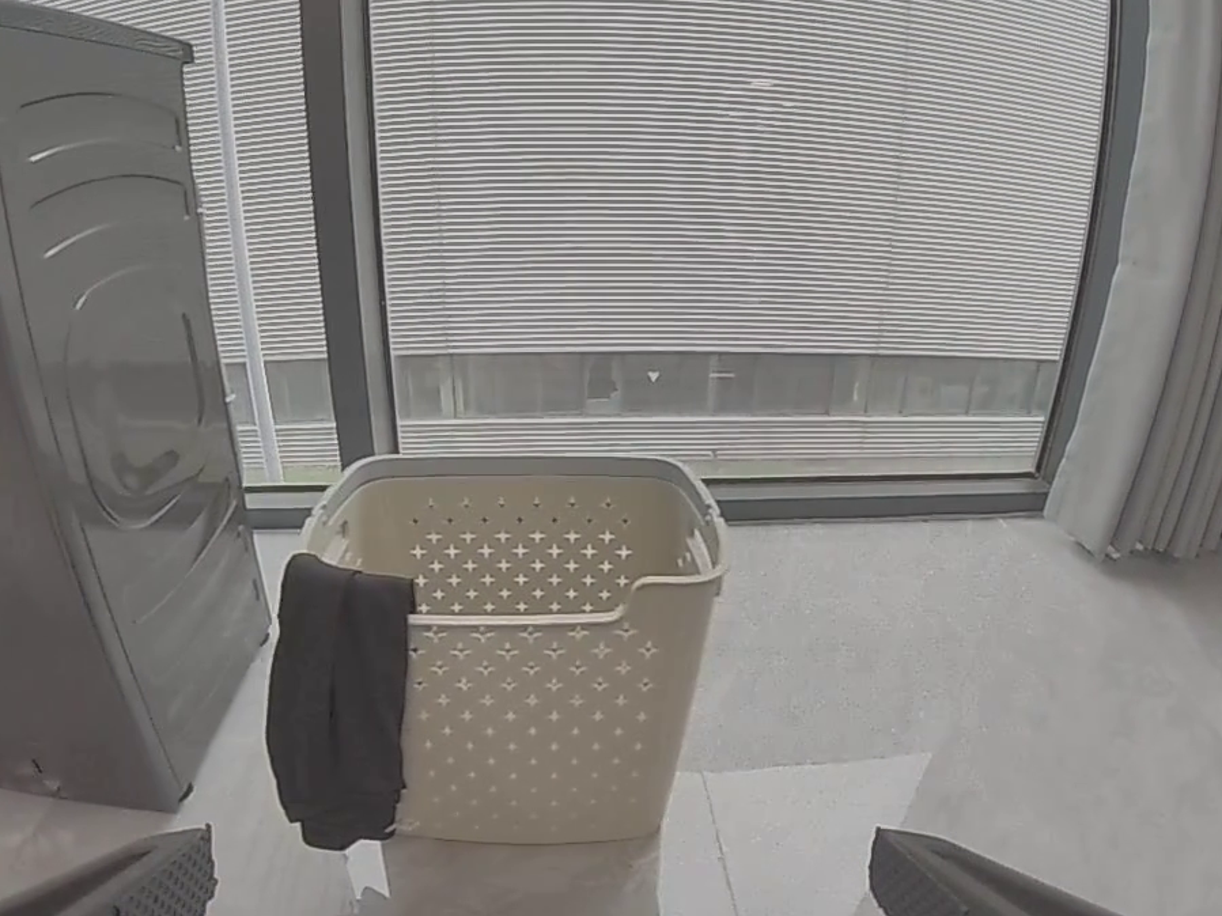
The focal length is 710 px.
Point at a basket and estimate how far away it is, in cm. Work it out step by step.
Location: (563, 582)
Endpoints: (511, 841), (513, 462)
Apparent span = sqrt((513 - 511)^2 + (841 - 462)^2) = 379 px
Physical span: about 40.9 cm
Distance from the camera = focal length * physical span / apparent span = 710 * 40.9 / 379 = 76.6 cm
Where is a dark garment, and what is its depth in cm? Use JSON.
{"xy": [336, 676], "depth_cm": 55.5}
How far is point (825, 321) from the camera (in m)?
1.28
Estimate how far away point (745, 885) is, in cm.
65.0
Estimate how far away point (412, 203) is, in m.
1.19
